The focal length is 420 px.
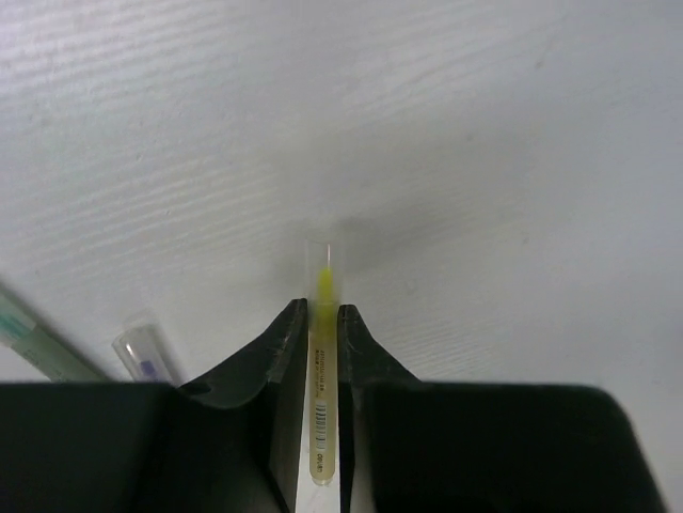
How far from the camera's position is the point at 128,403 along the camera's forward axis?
33 millimetres

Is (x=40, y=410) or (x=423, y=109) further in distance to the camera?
(x=423, y=109)

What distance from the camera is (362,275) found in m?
0.168

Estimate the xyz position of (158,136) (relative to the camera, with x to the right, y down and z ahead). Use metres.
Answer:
(-0.060, -0.043, 0.140)

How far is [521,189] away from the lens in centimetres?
16.5

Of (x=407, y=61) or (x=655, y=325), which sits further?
(x=655, y=325)

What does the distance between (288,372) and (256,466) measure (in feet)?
0.107

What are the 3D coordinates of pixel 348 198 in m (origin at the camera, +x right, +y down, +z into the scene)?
(0.004, -0.024, 0.156)

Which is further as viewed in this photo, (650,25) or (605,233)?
(605,233)

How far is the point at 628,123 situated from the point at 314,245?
0.132 m

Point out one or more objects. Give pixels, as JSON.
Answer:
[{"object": "clear cap", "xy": [320, 255]}]

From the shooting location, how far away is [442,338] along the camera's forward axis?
0.185 metres

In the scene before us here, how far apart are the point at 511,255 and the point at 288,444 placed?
0.124 metres

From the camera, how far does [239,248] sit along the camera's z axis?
157 millimetres

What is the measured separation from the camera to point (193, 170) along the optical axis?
0.145 meters

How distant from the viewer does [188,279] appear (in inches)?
6.26

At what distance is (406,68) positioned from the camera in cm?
14.3

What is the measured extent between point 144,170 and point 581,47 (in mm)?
161
